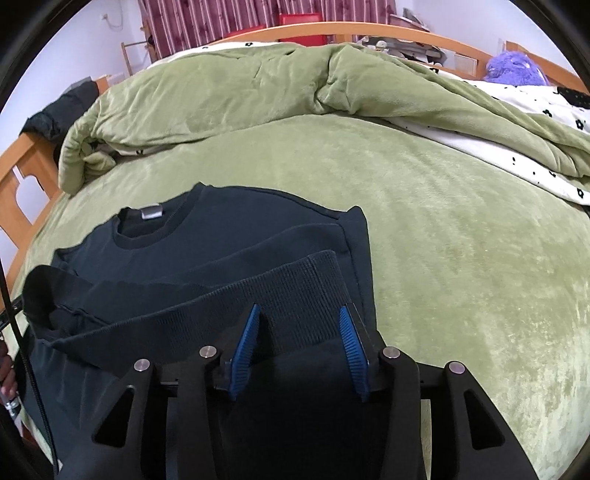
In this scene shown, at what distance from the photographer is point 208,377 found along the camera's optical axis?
6.6cm

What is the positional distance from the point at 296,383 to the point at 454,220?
0.22 meters

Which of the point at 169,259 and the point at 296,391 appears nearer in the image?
the point at 296,391

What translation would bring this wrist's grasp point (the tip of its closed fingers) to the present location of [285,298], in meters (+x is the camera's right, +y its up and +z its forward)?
(-0.010, 0.008, 0.012)

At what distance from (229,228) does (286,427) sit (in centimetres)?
18.7

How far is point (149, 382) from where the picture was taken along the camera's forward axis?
57 mm

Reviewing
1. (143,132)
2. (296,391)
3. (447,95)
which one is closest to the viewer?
(296,391)

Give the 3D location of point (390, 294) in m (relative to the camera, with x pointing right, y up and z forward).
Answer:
(0.073, -0.033, 0.170)

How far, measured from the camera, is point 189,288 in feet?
0.60

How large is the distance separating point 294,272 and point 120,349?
157 mm

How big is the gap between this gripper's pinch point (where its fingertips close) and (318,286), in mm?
22

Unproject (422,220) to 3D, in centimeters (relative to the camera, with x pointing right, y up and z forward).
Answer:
(12.9, 3.3, 21.3)

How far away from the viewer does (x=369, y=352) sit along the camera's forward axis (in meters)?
0.08

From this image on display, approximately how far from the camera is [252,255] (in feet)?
0.62

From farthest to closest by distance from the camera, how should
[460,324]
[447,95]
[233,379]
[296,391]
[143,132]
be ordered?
[143,132] → [447,95] → [460,324] → [296,391] → [233,379]

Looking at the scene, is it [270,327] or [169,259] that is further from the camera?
[169,259]

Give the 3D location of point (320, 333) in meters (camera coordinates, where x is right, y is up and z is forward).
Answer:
(0.013, -0.049, 0.132)

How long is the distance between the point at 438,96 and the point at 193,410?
1.571 feet

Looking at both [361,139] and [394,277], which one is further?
[361,139]

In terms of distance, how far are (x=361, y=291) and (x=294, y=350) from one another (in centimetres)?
6.1

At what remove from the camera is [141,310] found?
0.565ft

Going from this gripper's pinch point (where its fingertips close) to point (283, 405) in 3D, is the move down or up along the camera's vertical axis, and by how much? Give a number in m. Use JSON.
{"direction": "down", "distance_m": 0.053}

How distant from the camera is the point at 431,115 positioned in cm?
29.1

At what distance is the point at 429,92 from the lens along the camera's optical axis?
280 millimetres

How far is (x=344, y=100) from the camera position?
379 millimetres

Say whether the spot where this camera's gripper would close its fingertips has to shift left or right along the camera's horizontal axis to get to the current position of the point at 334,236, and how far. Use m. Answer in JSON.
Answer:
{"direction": "right", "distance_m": 0.026}

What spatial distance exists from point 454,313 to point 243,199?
241 mm
